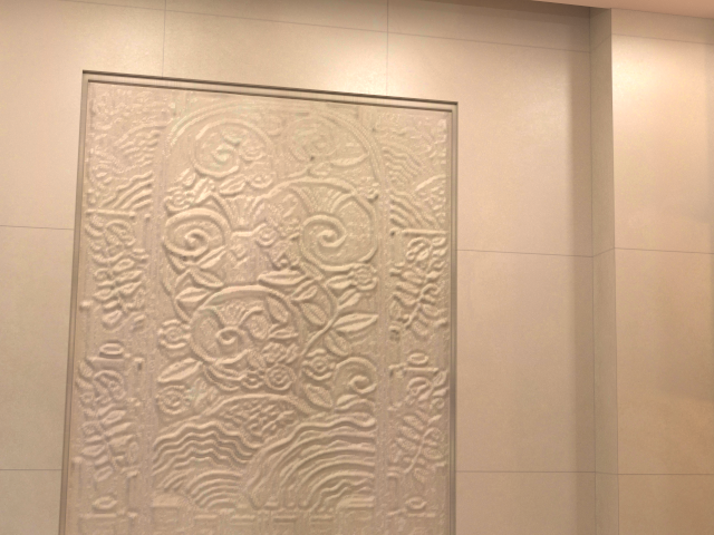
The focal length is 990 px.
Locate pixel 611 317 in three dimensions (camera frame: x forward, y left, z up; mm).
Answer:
(2803, -729, -142)

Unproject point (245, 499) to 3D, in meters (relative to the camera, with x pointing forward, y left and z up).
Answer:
(2.69, 0.30, -0.64)

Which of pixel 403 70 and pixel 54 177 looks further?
pixel 403 70

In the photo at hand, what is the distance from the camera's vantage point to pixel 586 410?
9.44 feet

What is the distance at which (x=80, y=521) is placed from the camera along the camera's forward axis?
261 cm

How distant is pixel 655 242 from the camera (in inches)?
112

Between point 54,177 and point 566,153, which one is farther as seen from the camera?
point 566,153

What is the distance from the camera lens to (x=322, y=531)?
271 cm

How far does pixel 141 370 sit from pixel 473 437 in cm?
95

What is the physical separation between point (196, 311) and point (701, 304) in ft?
4.73

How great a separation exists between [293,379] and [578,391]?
839 mm

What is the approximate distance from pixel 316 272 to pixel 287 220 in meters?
0.17

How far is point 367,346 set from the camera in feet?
9.25

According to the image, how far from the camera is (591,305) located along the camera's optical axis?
9.62ft

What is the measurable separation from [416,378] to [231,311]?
56 centimetres

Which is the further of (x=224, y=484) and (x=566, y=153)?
(x=566, y=153)

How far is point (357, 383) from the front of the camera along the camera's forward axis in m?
2.79

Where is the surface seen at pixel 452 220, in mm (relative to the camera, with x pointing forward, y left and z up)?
(2911, -281, 139)

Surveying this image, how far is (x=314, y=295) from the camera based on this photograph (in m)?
2.81

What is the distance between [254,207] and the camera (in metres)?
2.82

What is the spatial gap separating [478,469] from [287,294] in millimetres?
738
